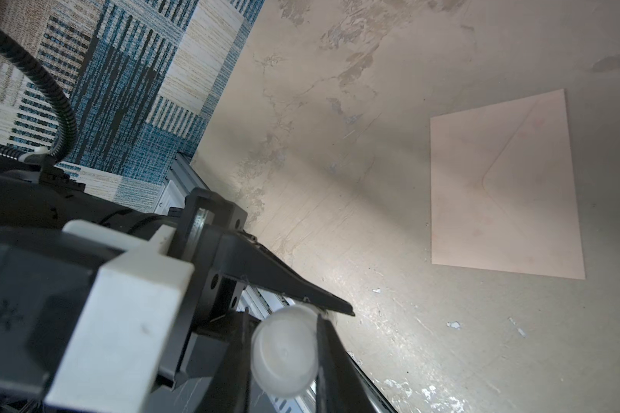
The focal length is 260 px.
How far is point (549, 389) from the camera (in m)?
0.216
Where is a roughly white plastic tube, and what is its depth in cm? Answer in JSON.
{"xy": [285, 363], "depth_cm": 8.5}
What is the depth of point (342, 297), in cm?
34.1
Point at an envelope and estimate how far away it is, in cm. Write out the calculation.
Location: (502, 195)
Opposite edges: (489, 105), (508, 271)
Size in the image = sqrt((508 - 489)**2 + (271 - 105)**2) = 167 px
Real size ~ 16.0 cm
Depth = focal length * real size / size in the image = 260 * 16.0 / 167 = 24.9 cm
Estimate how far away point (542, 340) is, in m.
0.224
